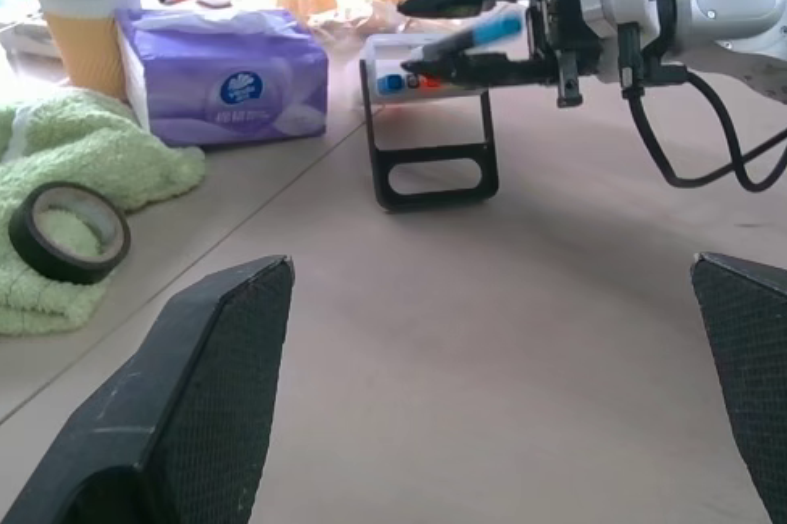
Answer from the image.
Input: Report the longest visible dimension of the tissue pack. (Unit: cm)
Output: That's around 12.4 centimeters.
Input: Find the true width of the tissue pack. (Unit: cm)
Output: My estimate is 8.3 centimeters.
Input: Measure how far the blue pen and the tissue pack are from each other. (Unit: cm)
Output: My estimate is 15.8 centimeters.
